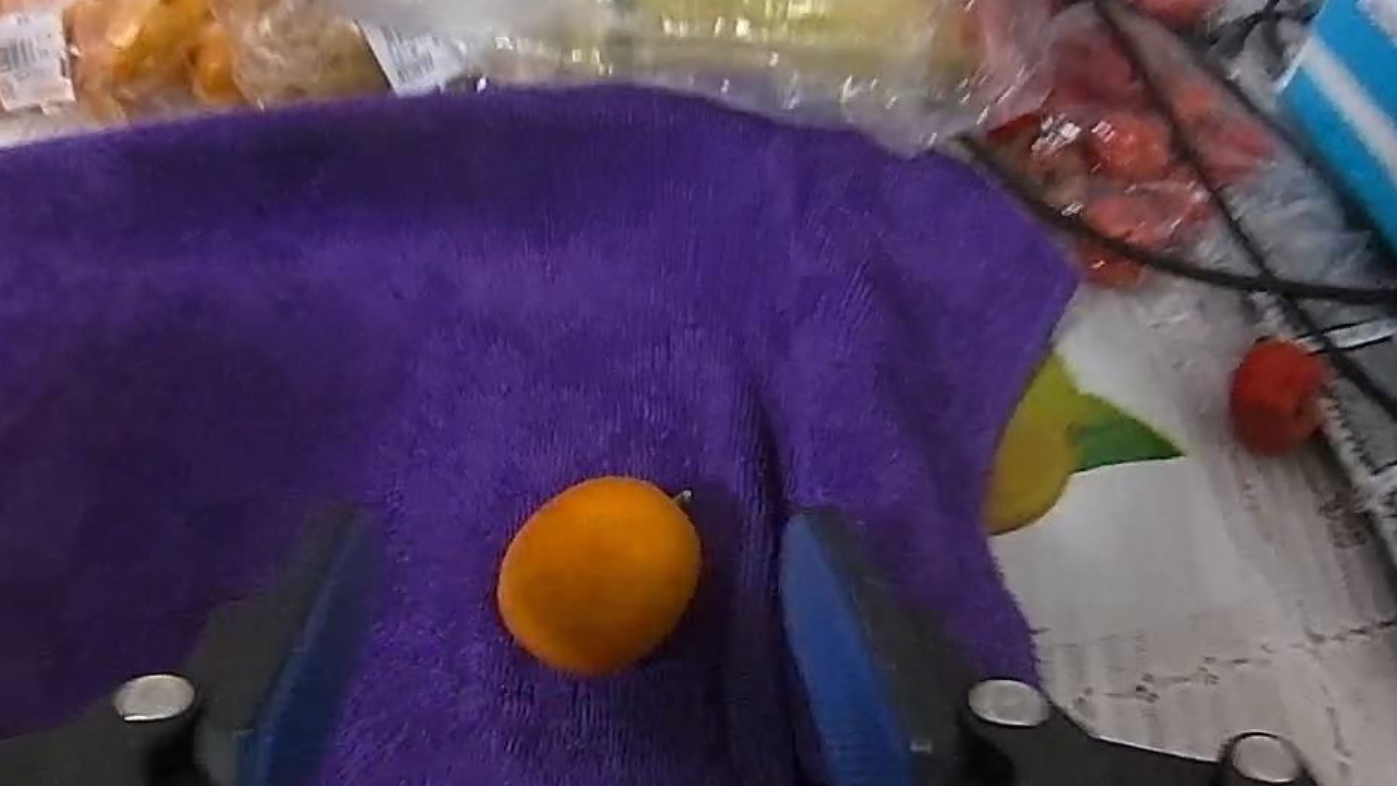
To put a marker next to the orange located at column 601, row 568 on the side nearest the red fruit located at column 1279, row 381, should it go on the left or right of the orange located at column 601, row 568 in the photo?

right

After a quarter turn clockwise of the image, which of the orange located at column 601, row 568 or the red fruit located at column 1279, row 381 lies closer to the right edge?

the red fruit

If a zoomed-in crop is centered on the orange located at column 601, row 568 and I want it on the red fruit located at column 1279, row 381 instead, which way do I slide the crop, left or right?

right

